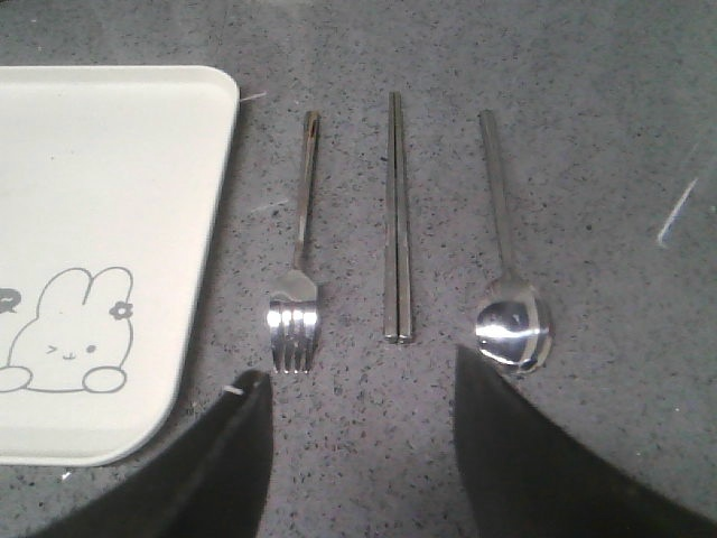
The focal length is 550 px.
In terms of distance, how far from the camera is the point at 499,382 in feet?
0.335

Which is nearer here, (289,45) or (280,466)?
(280,466)

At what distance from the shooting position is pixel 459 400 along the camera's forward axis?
0.358 ft

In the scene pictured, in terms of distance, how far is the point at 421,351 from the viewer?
27.0cm

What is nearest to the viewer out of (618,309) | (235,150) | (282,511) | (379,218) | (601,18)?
(282,511)

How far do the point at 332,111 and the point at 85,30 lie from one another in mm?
218

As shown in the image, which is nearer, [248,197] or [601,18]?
[248,197]

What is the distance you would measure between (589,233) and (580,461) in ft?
0.836

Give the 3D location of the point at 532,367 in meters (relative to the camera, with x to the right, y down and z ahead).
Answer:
(0.084, 0.053, 0.263)

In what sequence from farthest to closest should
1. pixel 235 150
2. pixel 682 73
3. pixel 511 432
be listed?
1. pixel 682 73
2. pixel 235 150
3. pixel 511 432

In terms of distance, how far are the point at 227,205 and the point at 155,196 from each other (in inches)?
1.75

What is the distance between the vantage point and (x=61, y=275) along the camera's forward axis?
0.300 metres

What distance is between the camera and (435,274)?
29.5 centimetres

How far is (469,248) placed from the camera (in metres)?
0.305

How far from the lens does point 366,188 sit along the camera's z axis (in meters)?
0.332

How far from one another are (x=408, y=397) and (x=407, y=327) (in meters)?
0.034

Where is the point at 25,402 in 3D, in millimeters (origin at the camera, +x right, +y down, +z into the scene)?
(-154, 68, 259)

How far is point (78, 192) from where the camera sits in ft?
1.096

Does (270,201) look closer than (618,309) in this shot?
No

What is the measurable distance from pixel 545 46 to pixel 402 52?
10.4cm

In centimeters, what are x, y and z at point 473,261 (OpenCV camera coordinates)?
(6.4, 0.3, 29.9)

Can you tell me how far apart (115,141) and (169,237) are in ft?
0.302

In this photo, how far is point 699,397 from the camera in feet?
0.831
